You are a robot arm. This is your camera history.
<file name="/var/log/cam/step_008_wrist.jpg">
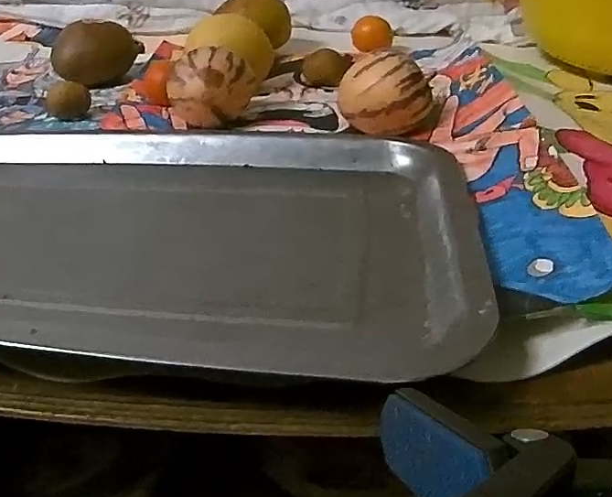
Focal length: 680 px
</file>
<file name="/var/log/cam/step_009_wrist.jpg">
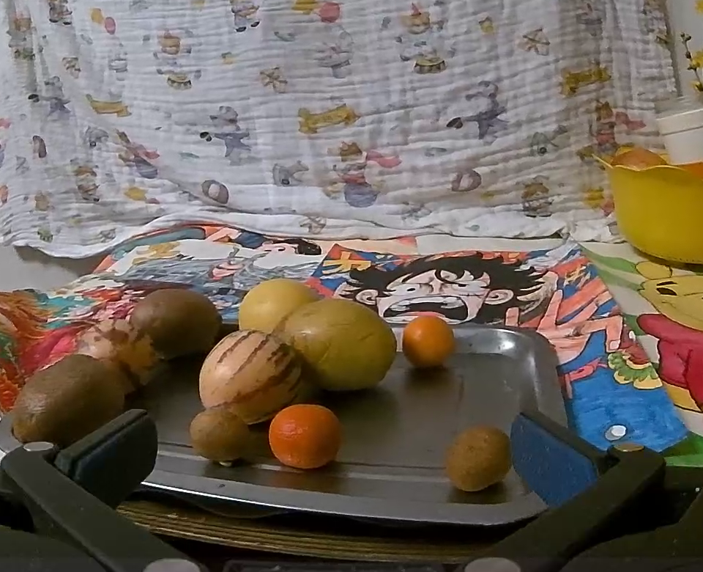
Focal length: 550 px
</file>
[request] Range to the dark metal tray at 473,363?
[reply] Approx. 13.5 inches.
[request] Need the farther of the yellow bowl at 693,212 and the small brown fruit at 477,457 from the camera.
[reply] The yellow bowl.
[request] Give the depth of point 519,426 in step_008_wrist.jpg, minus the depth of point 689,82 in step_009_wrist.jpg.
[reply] -13.1 inches.
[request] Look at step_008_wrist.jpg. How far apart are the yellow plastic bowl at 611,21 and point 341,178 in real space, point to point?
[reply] Approx. 11.1 inches.
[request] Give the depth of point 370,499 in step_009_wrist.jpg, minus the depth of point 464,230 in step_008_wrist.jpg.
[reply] -2.6 inches.
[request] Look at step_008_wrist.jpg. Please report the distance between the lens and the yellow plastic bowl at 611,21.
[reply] Approx. 18.3 inches.
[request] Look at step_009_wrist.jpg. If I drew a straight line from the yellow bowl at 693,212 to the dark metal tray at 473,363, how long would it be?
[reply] Approx. 11.0 inches.
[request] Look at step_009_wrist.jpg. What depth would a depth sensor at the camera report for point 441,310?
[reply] Approx. 17.2 inches.
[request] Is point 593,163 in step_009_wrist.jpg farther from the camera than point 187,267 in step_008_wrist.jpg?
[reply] Yes.
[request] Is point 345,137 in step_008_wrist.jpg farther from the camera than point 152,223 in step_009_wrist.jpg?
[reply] No.
